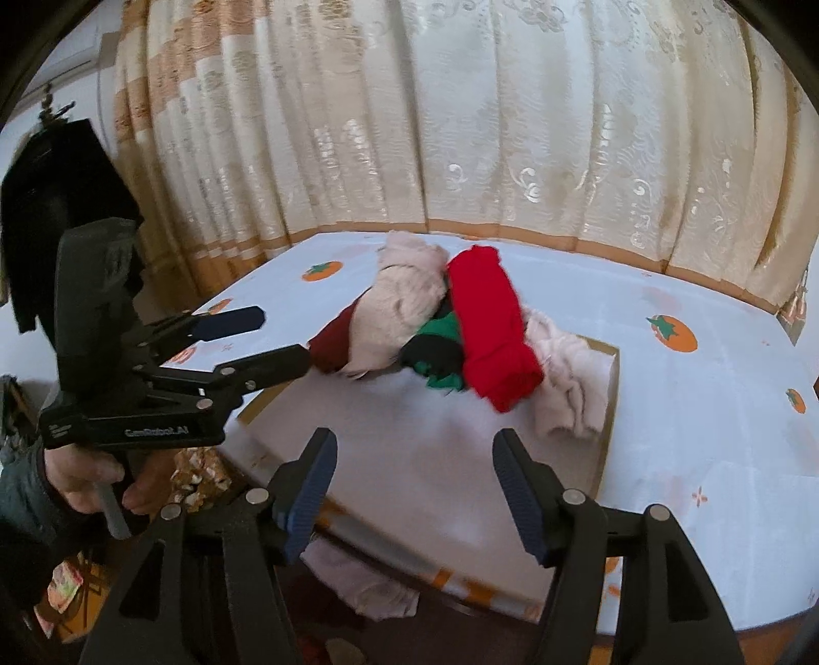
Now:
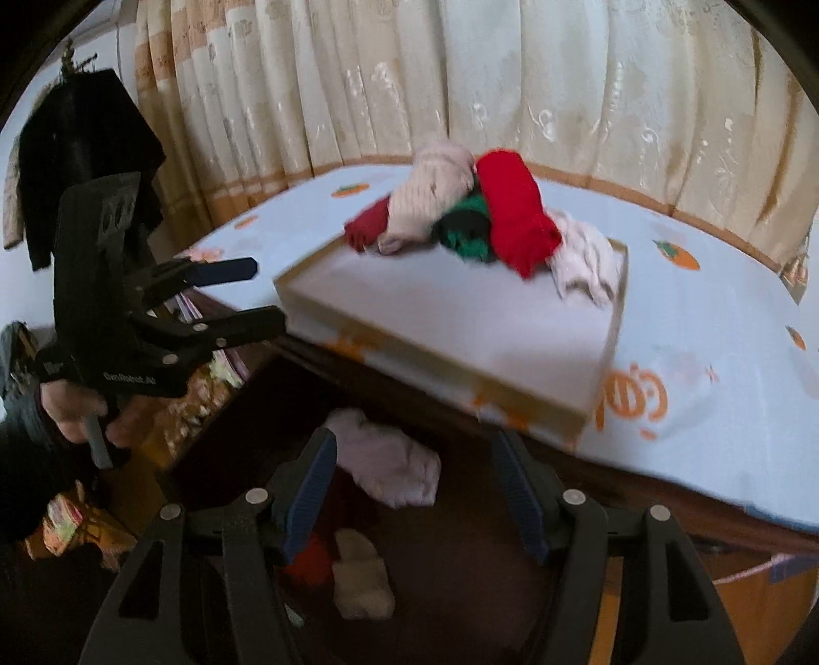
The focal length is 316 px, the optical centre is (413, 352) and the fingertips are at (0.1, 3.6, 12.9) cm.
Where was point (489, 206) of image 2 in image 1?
[461, 328]
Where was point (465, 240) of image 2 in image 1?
[434, 372]
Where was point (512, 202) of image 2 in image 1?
[487, 328]
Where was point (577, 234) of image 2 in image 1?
[561, 362]
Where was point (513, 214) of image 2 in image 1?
[488, 344]
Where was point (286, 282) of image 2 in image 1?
[248, 419]
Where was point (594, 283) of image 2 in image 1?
[578, 433]
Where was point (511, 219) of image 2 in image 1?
[485, 351]
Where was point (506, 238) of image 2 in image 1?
[480, 375]
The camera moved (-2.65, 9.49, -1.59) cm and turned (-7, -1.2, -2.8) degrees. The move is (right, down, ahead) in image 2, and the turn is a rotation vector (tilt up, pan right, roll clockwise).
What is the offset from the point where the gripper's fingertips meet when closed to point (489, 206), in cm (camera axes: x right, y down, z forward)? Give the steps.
Same point in image 1: (461, 328)
Lens distortion: too large to triangulate
Estimated depth ≈ 28.3 cm
Right of the camera ≈ 7.5 cm
Down from the camera ≈ -14.4 cm
Offset = (right, down, depth) - fingertips = (7.5, -14.4, 28.3) - (0.1, 3.6, 12.9) = (7.4, -18.0, 15.4) cm
Is that point where the fingertips would close? no
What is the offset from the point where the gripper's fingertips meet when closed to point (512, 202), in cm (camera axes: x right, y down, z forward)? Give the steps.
Same point in image 1: (487, 328)
Lens distortion: too large to triangulate
Estimated depth ≈ 26.2 cm
Right of the camera ≈ 9.3 cm
Down from the camera ≈ -14.1 cm
Offset = (right, down, depth) - fingertips = (9.3, -14.1, 26.2) - (0.1, 3.6, 12.9) = (9.2, -17.7, 13.3) cm
Is that point where the fingertips would close? no
